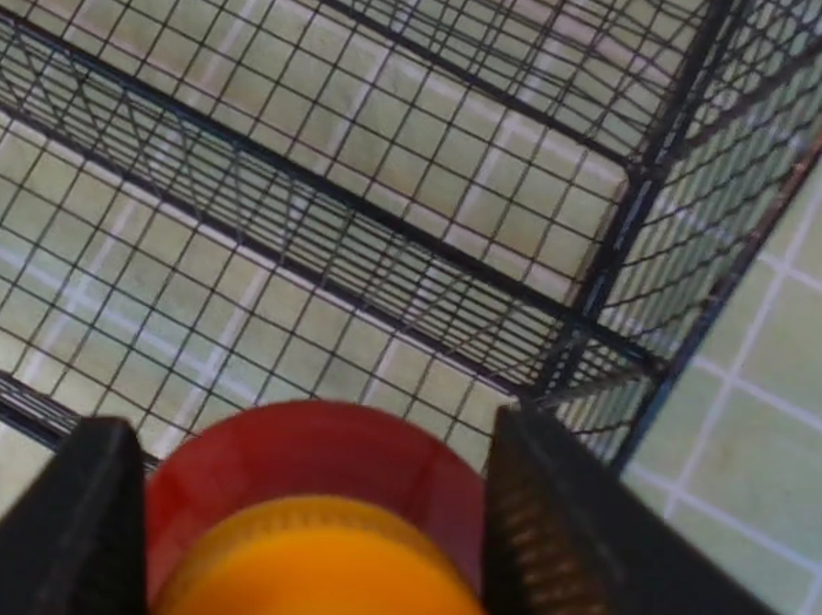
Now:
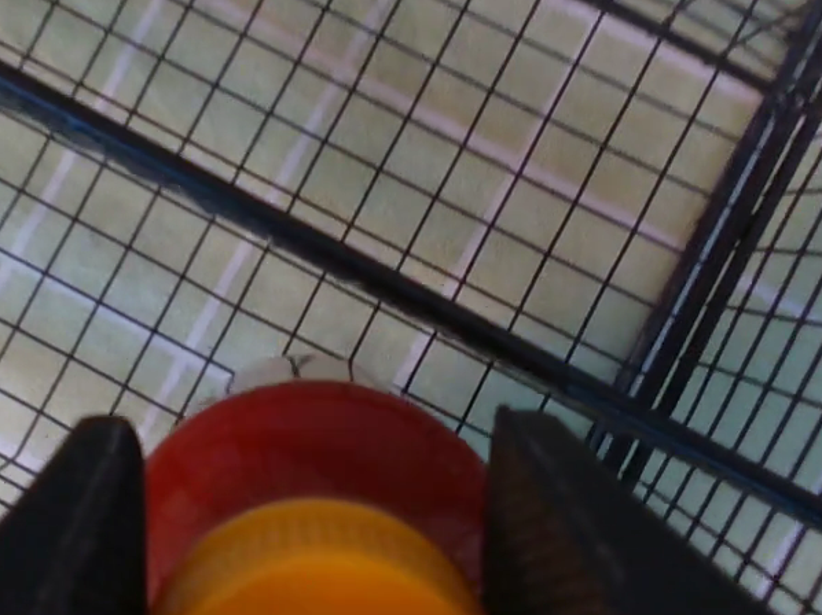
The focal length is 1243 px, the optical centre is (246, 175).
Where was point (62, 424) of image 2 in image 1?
[124, 395]
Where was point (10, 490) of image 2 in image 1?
hidden
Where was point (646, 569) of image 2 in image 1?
on the gripper
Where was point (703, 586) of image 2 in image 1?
on the gripper
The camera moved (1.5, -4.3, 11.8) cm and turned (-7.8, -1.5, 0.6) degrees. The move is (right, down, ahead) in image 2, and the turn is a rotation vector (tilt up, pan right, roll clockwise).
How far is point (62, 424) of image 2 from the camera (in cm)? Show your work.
Match in image 1: (124, 395)
Lens distortion: small
With the camera's turn undone = (124, 395) rotated by (7.8, 1.5, -0.6) degrees = (160, 224)
Shift in y = 224 − 424 = -200 px
Pixels from centre = 224 − 175 = 49 px
Depth = (focal length × move down − pixels from centre × move ahead) / shift = (1243 × (-4.3) − 49 × 11.8) / (-200) = (-5344.9 − 578.2) / (-200) = -5923.1 / (-200) = 29.6 cm
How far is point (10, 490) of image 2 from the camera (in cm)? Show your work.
Match in image 1: hidden, so can't triangulate
Depth by eye ≈ 30.0 cm
